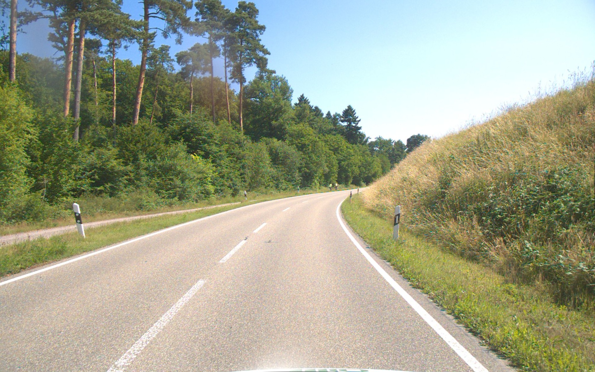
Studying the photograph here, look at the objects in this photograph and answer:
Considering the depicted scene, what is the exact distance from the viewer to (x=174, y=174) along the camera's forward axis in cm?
4506

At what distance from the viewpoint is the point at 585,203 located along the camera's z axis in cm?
863

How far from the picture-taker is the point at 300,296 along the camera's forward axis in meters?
6.91

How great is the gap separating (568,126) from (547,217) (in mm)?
5621

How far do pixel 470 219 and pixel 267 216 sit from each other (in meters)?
12.6

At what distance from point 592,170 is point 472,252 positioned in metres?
2.82

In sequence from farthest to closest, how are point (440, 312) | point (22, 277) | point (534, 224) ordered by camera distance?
point (534, 224) > point (22, 277) > point (440, 312)

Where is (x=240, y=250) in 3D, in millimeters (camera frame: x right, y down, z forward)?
(-1416, 1485, 11532)

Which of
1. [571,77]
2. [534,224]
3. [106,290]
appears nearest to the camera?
[106,290]

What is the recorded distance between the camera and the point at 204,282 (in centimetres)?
777

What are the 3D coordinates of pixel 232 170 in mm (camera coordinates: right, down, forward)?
(-8304, -1362, 59397)

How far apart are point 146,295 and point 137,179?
38.2m

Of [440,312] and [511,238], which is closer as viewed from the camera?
[440,312]

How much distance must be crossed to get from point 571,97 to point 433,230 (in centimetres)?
649

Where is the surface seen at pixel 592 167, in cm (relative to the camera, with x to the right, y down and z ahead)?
(608, -31, 1051)

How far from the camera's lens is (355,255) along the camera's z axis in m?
10.9

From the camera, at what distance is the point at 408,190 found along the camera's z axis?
23.5m

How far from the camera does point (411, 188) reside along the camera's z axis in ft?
77.0

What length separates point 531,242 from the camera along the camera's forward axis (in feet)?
25.5

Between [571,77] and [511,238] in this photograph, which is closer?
[511,238]

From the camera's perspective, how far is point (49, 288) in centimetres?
742

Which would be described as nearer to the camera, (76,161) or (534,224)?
(534,224)

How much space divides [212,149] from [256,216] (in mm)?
34344
